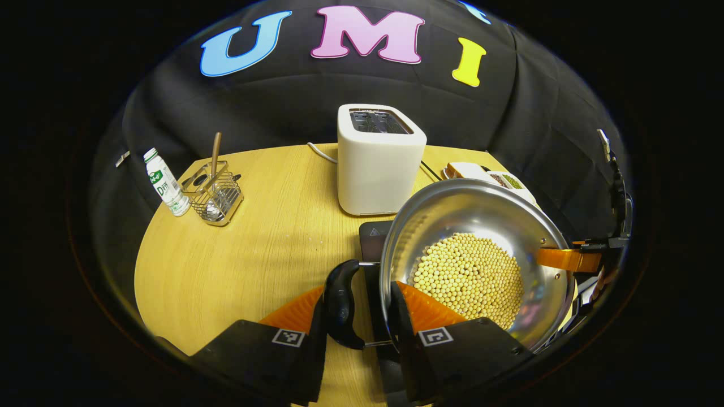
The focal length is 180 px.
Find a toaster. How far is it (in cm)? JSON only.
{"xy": [380, 161], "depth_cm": 23.6}
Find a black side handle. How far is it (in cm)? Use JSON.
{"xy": [341, 302], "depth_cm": 10.5}
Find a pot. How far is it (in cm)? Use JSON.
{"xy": [475, 271], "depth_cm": 18.7}
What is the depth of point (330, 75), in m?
0.434
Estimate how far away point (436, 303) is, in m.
0.098
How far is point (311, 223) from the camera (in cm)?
32.0
